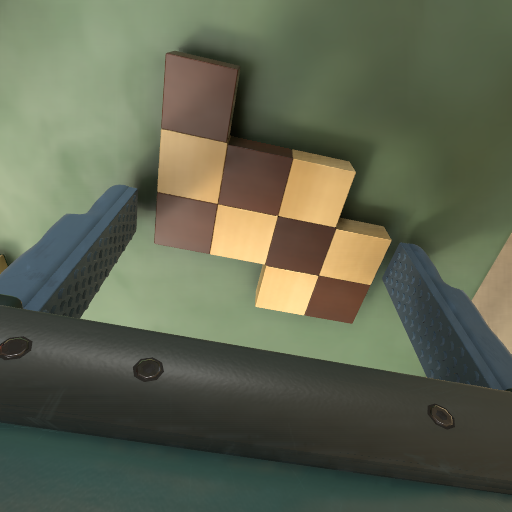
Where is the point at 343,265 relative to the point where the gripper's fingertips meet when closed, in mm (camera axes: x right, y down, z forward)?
(32, 12, 1)

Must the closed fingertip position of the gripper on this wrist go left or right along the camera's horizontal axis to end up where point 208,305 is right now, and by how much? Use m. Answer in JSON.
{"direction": "left", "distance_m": 0.029}

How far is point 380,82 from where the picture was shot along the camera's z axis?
0.418 ft

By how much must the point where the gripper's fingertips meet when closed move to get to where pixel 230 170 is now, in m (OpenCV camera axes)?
(-0.014, -0.023, -0.020)

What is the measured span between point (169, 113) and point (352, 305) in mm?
111

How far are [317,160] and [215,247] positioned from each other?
2.11 inches

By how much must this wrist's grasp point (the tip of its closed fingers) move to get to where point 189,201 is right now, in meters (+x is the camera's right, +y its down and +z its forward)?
(-0.031, -0.013, -0.013)

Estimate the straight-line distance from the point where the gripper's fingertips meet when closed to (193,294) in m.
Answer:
0.054

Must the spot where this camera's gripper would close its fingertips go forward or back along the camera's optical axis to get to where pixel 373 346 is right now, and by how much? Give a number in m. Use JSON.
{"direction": "forward", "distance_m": 0.044}

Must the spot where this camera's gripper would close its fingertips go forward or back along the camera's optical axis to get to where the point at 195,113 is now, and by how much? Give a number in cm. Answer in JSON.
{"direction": "back", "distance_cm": 3.0}

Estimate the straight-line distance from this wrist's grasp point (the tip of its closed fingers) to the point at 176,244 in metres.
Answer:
0.038

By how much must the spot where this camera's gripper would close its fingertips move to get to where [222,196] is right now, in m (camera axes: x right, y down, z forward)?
(-0.018, -0.014, -0.014)

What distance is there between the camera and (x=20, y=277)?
0.087 meters

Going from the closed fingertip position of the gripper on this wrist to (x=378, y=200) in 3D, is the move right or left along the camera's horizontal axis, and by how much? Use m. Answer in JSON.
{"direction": "right", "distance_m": 0.046}

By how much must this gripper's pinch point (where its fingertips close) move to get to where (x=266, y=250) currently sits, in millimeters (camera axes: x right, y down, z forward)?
(-1, 6, -2)

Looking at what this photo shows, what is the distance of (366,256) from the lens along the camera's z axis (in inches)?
5.94

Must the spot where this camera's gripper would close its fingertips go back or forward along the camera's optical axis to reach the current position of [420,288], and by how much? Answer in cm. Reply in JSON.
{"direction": "back", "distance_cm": 2.3}

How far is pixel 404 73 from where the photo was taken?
0.126 m

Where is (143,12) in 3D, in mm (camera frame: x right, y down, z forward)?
(-37, -80, 118)

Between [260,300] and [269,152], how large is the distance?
0.068 meters
